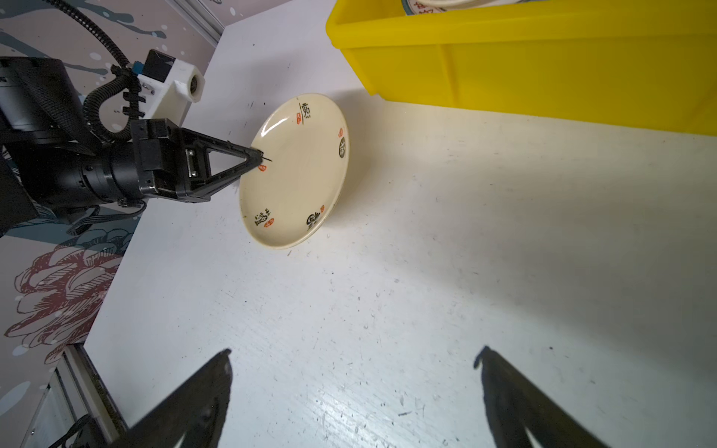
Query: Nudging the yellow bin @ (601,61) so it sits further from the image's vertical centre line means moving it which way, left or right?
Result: Right.
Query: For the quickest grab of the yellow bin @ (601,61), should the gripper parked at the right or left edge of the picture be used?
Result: Right.
